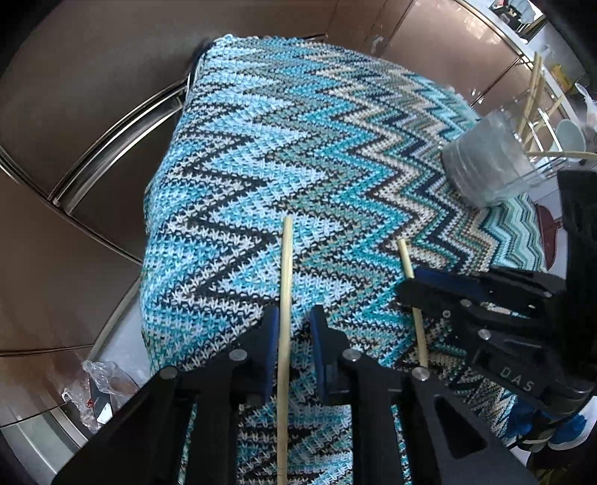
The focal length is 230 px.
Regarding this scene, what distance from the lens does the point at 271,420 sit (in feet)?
0.344

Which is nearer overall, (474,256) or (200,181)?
(200,181)

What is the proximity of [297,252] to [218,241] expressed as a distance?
0.152 ft

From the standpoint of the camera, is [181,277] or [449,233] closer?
[181,277]

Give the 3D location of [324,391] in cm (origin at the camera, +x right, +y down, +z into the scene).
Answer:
(1.0, 4.8, 6.7)

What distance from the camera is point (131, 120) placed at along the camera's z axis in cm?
17.7

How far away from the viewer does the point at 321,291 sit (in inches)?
5.21

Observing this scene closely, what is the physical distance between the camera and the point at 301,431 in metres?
0.106

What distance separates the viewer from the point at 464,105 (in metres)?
0.271

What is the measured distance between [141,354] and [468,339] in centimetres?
66.4

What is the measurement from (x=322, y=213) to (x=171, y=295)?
0.340ft

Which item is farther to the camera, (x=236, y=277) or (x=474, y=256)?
(x=474, y=256)

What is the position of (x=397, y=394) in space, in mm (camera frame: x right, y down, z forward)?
(35, 50, 62)

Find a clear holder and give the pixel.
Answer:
(488, 163)

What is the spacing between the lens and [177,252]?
0.385ft

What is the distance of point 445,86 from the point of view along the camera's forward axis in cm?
26.4

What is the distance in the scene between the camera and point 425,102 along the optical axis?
225 millimetres

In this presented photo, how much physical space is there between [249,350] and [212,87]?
8.15 inches
